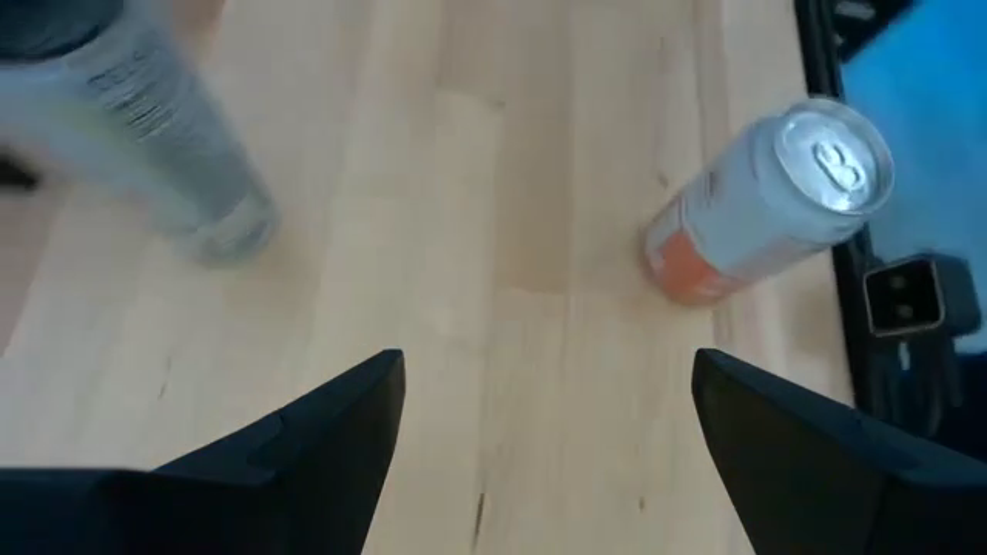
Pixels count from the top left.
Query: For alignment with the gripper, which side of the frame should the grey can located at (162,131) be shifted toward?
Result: right
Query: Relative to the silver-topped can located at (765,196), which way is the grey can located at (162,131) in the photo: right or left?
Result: left
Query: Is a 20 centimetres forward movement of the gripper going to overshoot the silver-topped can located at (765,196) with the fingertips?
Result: yes
